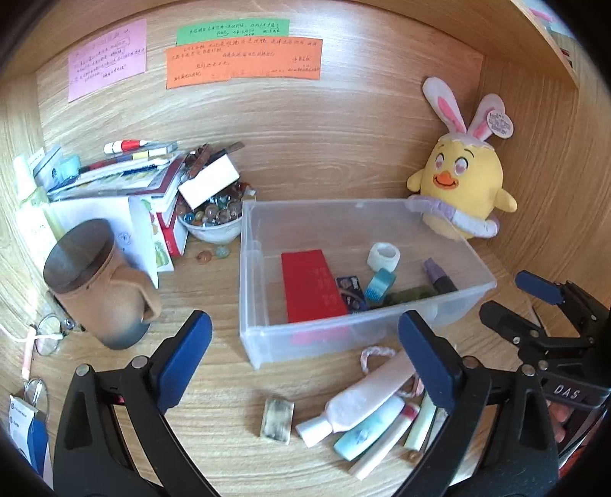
[request] Depth of point (499, 277) from the viewer? (Unit: millimeters) Roughly is fine.
[reply] Around 296 millimeters.
[request] If I'm looking through this camera, how far away is point (166, 71)? (Unit: millimeters) Roughly is fine.
[reply] About 201 millimeters.
[request] Could you figure out which of point (346, 234) and point (165, 184) is farther away?
[reply] Point (346, 234) lies farther out.
[request] depth from camera for point (361, 408)
(Unit: millimeters) Roughly is fine.
[reply] Somewhere near 159 millimeters.
[request] If I'm looking through this camera, how far away is point (354, 174)? (Unit: millimeters) Roughly is fine.
[reply] I'd say 383 millimeters.
